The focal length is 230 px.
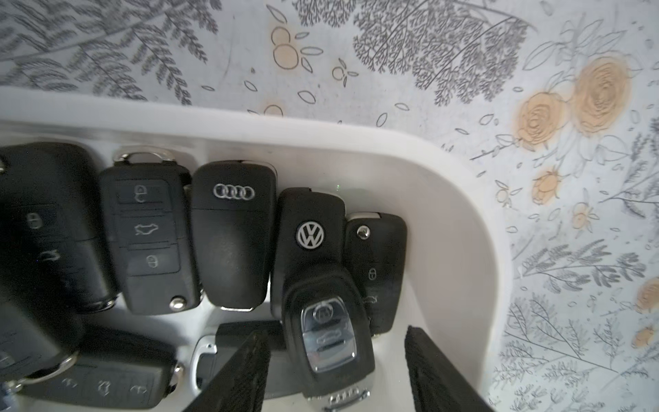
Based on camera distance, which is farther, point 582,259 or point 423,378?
point 582,259

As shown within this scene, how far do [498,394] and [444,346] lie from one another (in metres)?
0.140

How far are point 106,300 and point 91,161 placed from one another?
57 mm

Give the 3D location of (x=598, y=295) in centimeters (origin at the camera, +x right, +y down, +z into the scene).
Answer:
(20.1, 6.2, 17.5)

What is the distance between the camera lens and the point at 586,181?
0.490ft

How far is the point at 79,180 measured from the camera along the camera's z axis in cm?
8.9

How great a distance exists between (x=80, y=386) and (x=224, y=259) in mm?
89

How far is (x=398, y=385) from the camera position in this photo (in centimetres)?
13.6

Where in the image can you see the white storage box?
(446, 185)

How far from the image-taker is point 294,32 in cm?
10.5

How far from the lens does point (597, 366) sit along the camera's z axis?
0.638ft

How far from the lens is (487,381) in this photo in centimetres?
8.2

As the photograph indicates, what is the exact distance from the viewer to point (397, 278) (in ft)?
0.395

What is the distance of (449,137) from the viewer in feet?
0.421

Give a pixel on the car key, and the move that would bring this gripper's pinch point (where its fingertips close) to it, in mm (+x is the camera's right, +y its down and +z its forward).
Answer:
(330, 332), offset (-1, 3, 11)

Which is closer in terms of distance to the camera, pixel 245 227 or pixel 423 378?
pixel 423 378

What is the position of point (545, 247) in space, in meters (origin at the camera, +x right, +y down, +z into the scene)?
(0.144, 0.025, 0.156)

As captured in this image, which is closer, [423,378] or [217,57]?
[423,378]

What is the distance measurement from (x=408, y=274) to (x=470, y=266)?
0.045m
